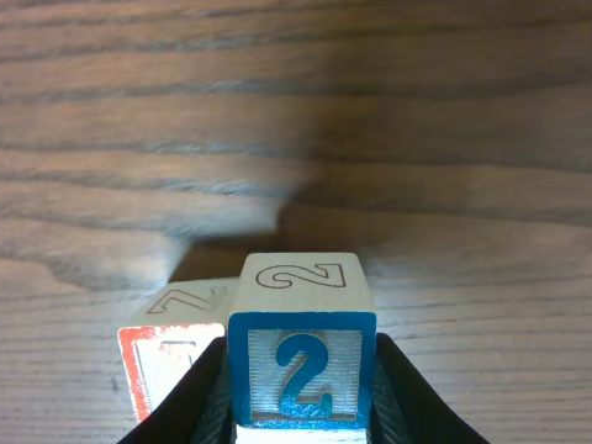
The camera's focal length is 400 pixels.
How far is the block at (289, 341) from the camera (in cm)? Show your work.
True size ~ 2.9 cm
Edge pixels: (228, 341), (374, 341)
Size in the image = 374 - 228 = 146 px
Distance from the camera = focal length * true size / size in the image = 400 * 2.9 / 146 = 7.9 cm
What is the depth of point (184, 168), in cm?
12.1
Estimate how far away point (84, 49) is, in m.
0.115
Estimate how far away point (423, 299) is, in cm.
12.2
